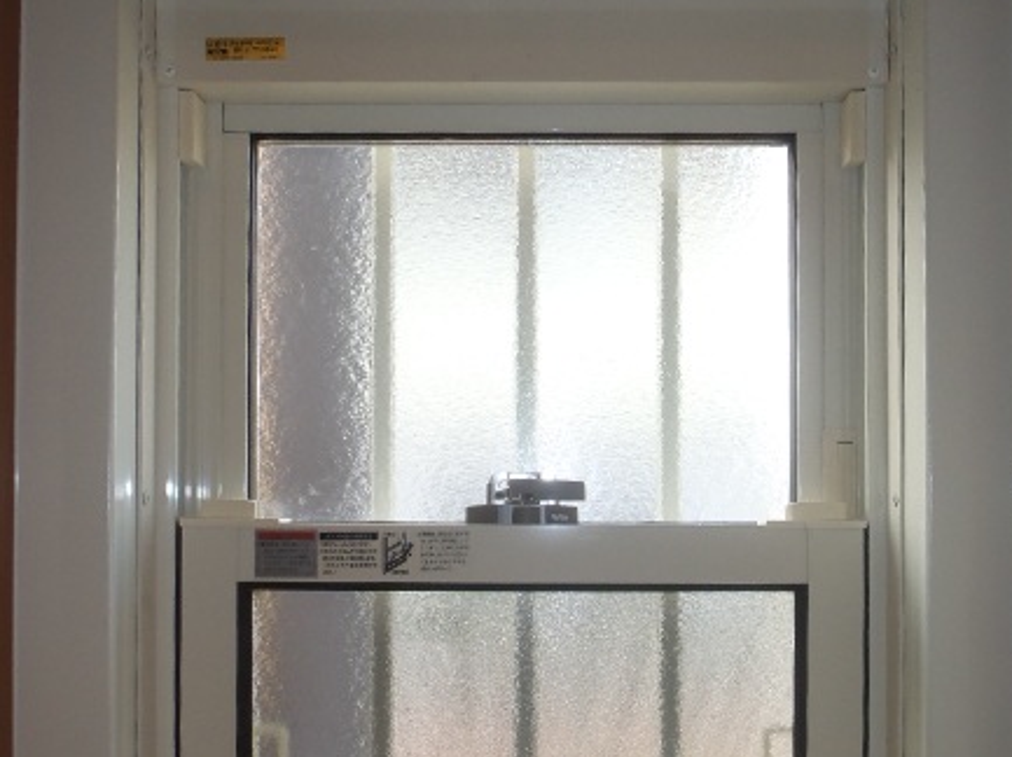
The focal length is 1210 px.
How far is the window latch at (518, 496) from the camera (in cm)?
96.6
